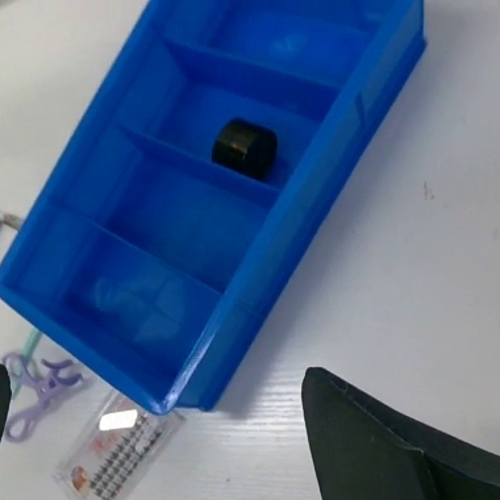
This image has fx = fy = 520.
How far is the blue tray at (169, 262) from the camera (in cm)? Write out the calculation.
Actual size: about 20.5 cm
Edges: (97, 94), (319, 225)
Size in the image = sqrt((319 - 97)^2 + (225 - 94)^2) = 258 px
Depth = focal length * actual size / size in the image = 520 * 20.5 / 258 = 41.3 cm
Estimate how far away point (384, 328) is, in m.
0.37
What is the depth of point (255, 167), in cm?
40.4
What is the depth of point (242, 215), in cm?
42.7
